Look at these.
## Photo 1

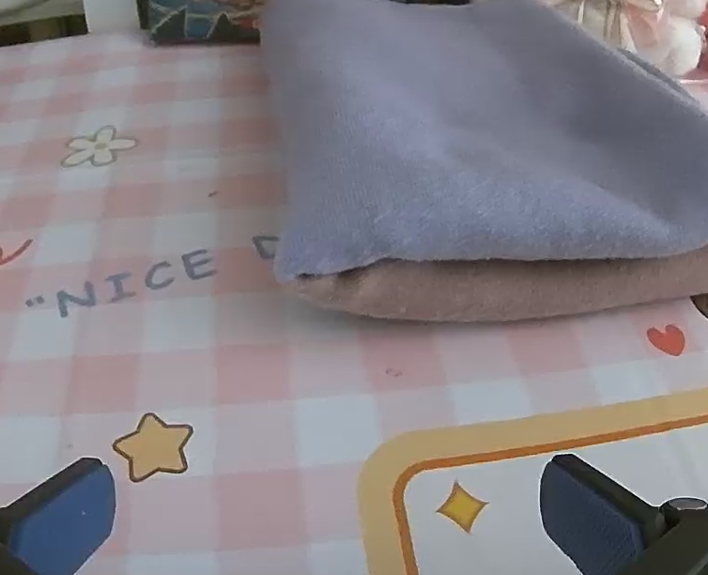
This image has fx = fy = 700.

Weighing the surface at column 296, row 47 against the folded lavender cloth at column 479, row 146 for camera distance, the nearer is the folded lavender cloth at column 479, row 146.
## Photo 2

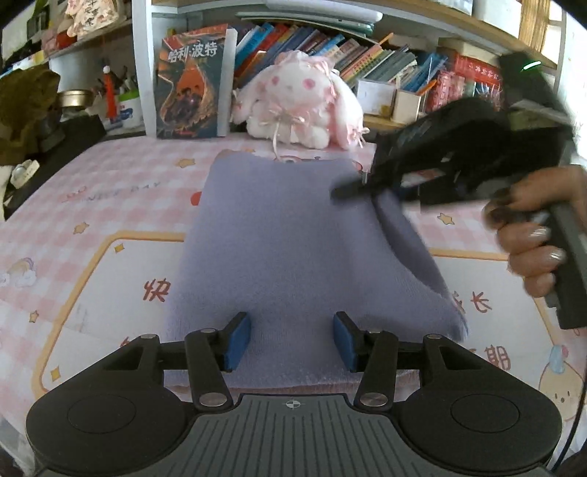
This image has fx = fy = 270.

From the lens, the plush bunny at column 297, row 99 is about 0.403m away.
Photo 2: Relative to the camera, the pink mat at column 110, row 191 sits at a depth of 0.348m.
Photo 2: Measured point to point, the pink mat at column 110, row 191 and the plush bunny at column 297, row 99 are 0.335m apart.
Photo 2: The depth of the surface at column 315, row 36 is 0.438m.
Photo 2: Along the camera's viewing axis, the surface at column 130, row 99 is 0.518m out.
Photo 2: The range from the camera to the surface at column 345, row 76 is 0.496m.
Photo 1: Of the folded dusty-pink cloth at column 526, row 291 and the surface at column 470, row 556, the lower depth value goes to the surface at column 470, row 556.
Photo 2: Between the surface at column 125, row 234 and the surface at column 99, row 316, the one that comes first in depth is the surface at column 99, row 316.
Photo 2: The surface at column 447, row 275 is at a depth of 0.251m.
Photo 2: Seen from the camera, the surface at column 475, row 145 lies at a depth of 0.114m.
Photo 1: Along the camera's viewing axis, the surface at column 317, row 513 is 0.198m out.
